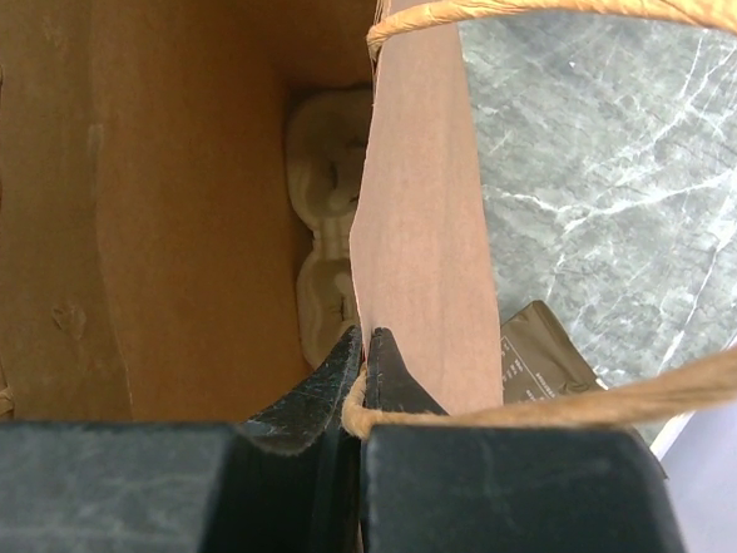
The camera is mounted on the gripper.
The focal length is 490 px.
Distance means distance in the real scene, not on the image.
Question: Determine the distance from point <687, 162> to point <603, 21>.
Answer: 14.4 cm

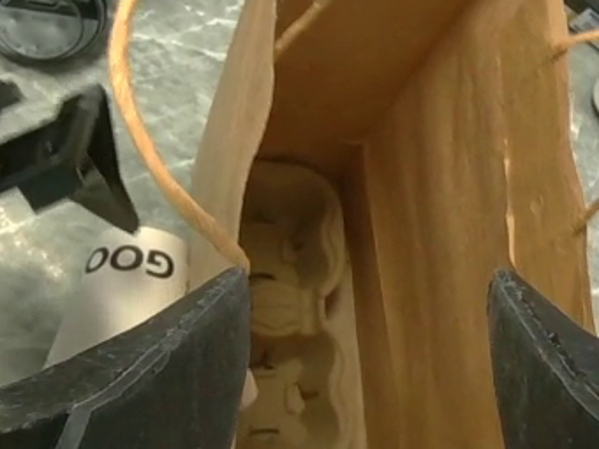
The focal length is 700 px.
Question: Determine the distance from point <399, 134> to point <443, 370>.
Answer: 15.8 cm

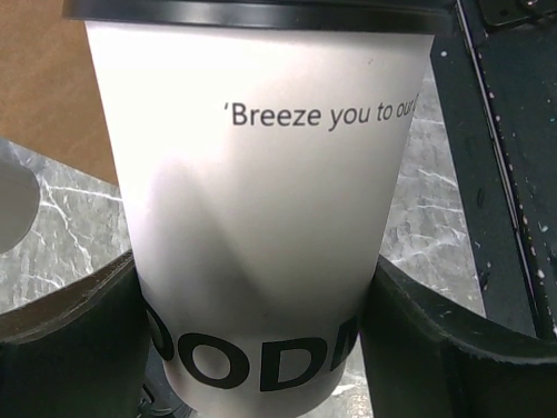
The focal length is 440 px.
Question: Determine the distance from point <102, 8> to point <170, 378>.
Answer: 9.9 cm

